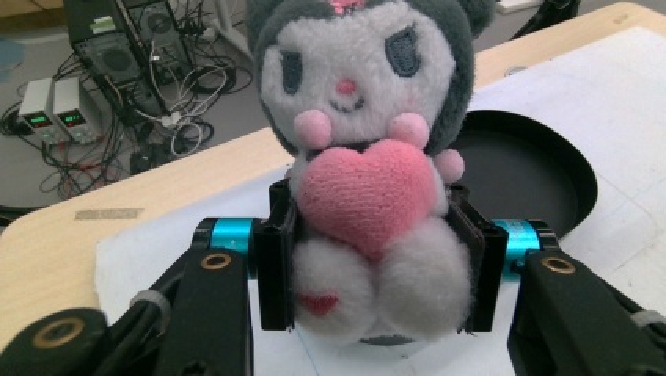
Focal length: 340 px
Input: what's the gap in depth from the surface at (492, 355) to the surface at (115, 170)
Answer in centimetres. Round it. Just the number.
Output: 94
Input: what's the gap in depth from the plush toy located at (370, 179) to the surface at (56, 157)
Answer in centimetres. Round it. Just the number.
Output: 118
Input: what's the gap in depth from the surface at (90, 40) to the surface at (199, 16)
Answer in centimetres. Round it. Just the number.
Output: 67
